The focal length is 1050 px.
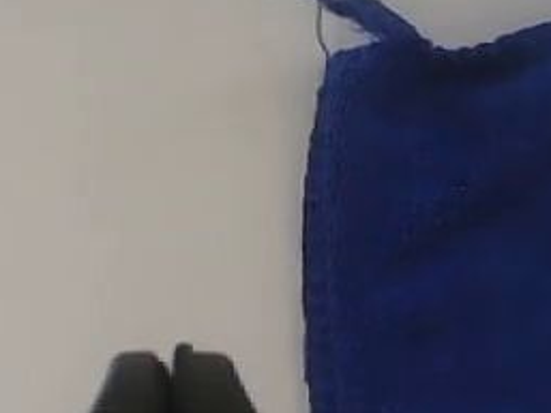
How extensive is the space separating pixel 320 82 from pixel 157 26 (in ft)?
0.138

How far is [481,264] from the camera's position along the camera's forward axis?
0.253 m

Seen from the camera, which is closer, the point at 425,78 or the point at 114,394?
the point at 114,394

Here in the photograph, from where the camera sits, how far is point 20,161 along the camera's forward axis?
0.249 m

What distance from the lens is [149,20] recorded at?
0.842 feet

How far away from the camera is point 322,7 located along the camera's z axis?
10.26 inches

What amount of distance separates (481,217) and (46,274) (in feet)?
0.337

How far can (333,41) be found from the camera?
25.9 centimetres

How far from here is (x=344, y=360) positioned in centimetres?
24.8

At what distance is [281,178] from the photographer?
0.253 m

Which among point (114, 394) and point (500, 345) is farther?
point (500, 345)

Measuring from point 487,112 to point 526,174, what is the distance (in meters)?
0.017

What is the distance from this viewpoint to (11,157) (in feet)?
0.816

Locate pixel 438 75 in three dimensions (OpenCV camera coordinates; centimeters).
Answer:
(3.9, -3.2, 25.9)

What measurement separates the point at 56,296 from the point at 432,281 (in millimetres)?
87

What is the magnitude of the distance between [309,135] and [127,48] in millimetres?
49

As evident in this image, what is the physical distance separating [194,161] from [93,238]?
0.100 ft

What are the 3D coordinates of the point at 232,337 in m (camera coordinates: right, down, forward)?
(-0.010, 0.030, 0.247)

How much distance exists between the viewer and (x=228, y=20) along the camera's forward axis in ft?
0.847

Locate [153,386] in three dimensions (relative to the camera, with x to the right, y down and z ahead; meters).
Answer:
(-0.012, 0.018, 0.105)
